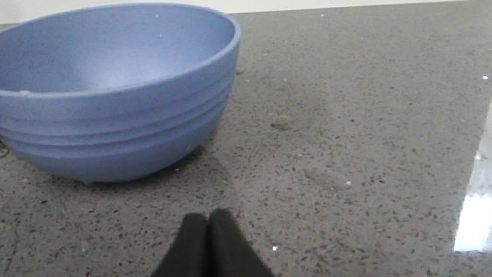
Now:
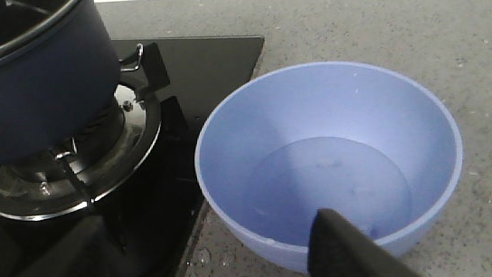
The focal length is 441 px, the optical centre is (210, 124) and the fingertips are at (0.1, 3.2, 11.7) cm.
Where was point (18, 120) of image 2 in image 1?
out of view
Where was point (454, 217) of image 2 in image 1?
[252, 142]
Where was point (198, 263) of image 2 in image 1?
out of view
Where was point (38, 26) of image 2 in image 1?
out of view
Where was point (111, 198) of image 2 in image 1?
out of view
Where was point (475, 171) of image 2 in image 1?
[273, 113]
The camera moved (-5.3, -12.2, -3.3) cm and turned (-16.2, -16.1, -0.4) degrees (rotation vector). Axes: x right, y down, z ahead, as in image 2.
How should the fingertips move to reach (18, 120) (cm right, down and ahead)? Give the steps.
Match in image 1: out of view, so can't triangulate
Depth ≈ 29.7 cm
Right of the camera = (x − centre x) × depth ÷ focal length = (18 − 210) × 29.7 ÷ 441 = -12.9 cm
Down from the camera = (y − centre y) × depth ÷ focal length = (120 − 124) × 29.7 ÷ 441 = -0.3 cm
Offset = (right, down, depth) − fingertips = (-12.9, -0.3, 29.7) − (0.1, 3.2, 11.7) = (-13.0, -3.5, 18.0) cm
Between the fingers? no
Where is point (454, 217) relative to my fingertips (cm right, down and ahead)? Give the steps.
Match in image 1: (252, 142)
Lens distortion: small
Without the rotation = (252, 142) rotated by (16.2, 16.1, 0.4) degrees = (389, 12)
Disparity in y = 12 − 217 = -205 px
Pixels from centre = 12 − 124 = -112 px
Depth = (focal length × move down − pixels from centre × move ahead) ÷ disparity = (441 × (-12.2) − (-112) × (-3.3)) ÷ (-205) = (-5380.2 − 369.6) ÷ (-205) = -5749.8 ÷ (-205) = 28.0 cm
Right of the camera ≈ 15.3 cm
Down from the camera ≈ 5.8 cm
Offset = (right, down, depth) − fingertips = (15.3, 5.8, 28.0) − (0.1, 3.2, 11.7) = (15.2, 2.6, 16.3) cm
Between the fingers? no
